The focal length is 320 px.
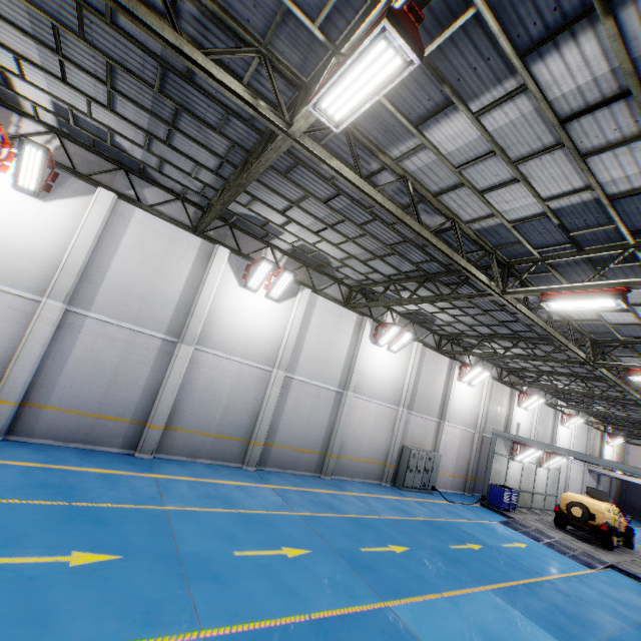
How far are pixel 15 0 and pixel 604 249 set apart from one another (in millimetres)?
13579

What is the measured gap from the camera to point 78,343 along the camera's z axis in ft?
33.2

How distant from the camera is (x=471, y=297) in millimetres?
10375

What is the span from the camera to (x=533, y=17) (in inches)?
163

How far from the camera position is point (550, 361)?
48.4ft

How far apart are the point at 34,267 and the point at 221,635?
10598mm

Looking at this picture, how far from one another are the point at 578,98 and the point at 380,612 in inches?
386

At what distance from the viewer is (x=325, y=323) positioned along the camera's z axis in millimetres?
15281

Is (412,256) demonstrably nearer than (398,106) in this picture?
No

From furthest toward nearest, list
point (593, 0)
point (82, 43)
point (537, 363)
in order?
point (537, 363), point (82, 43), point (593, 0)

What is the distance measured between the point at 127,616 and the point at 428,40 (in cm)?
953

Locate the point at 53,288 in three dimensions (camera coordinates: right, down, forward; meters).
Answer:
(-8.02, -0.95, 9.63)

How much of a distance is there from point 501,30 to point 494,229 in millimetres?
5018

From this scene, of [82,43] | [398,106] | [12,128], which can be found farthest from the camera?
[12,128]

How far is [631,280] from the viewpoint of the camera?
725 cm

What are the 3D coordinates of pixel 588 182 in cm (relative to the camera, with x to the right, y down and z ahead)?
(528, -271, 631)

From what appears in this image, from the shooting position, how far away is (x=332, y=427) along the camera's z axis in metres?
15.4

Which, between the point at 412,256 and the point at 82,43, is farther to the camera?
the point at 412,256

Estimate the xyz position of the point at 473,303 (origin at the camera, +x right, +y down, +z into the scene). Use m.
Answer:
(6.56, -0.71, 13.77)

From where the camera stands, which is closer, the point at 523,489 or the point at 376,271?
the point at 376,271

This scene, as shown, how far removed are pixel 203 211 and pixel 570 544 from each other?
886 inches

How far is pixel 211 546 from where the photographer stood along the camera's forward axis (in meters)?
7.00

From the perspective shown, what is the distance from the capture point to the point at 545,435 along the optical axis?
27.7m
